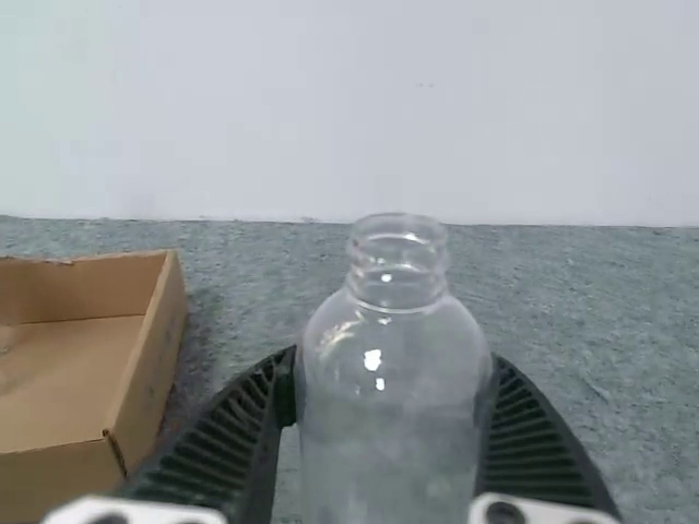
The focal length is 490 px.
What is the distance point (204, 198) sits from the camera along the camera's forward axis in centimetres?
46.7

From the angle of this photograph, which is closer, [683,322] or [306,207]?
[683,322]

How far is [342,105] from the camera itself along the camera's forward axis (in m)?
0.419

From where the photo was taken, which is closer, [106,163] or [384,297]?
[384,297]

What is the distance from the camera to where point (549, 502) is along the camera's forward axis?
0.258 feet

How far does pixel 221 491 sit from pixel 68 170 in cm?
46.1

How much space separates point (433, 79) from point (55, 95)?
31.9 cm

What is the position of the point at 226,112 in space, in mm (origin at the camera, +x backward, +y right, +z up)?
(-425, -115, 129)

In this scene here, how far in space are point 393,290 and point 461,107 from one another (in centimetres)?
34.2

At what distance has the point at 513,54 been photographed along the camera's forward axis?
0.391 metres

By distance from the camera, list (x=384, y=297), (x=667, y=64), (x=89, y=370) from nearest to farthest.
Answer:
(x=384, y=297), (x=89, y=370), (x=667, y=64)

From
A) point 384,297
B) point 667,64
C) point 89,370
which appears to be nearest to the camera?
point 384,297

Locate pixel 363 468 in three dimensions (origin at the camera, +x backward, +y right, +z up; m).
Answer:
(-0.113, 0.001, -0.047)

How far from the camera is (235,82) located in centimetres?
41.1

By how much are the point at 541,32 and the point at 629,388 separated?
10.54 inches

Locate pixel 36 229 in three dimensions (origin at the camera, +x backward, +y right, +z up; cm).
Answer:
(-46.3, -30.3, 3.1)

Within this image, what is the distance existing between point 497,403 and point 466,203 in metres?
0.376

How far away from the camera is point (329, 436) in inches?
4.49

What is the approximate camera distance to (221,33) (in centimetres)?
39.2

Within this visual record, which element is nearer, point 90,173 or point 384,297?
point 384,297

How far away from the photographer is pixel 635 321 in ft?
1.158

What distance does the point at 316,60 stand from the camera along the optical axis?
0.401 metres
